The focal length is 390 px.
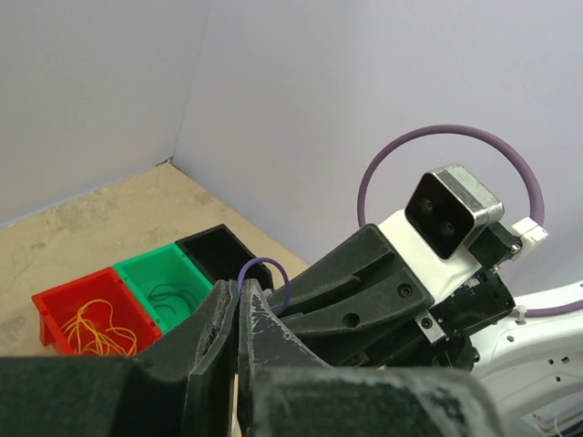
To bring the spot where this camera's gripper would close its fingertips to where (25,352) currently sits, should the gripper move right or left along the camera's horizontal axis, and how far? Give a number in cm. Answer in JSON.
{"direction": "left", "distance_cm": 35.6}

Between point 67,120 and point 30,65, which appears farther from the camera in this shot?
point 67,120

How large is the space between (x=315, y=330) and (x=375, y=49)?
62.5 cm

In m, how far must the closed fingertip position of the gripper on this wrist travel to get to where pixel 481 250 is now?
0.144

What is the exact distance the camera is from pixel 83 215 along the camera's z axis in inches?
29.34

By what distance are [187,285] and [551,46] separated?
26.42 inches

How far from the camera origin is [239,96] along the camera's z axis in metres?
0.863

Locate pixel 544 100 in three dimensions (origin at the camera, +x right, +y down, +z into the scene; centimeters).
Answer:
(37.9, -17.7, 61.9)

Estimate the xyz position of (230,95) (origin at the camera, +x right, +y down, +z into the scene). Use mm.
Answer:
(-140, -277, 872)

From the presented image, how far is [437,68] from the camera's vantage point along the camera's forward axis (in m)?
0.667

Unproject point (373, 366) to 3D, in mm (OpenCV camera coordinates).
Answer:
(48, 88, 237)

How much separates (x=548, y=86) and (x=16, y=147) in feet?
2.733

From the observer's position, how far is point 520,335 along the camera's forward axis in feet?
1.162

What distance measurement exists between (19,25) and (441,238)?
1.943 feet

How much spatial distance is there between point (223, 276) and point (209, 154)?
1.171 feet

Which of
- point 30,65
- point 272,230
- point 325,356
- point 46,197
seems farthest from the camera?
point 272,230

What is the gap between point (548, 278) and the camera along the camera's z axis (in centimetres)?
70.9

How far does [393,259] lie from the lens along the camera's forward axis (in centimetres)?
23.1

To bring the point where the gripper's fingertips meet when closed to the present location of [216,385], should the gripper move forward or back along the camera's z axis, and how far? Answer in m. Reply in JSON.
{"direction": "back", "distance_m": 0.089}

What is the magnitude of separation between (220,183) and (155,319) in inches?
19.01

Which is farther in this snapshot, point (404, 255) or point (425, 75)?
point (425, 75)

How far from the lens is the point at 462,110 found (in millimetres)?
672

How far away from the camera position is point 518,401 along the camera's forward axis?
476mm

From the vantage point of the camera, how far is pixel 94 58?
2.074 ft

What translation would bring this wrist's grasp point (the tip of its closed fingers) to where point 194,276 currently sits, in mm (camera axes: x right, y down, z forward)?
(-147, 72, 509)

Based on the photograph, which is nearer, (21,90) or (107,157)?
(21,90)

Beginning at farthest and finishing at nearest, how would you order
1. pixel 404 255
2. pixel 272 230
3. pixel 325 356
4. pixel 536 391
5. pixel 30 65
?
1. pixel 272 230
2. pixel 30 65
3. pixel 536 391
4. pixel 404 255
5. pixel 325 356
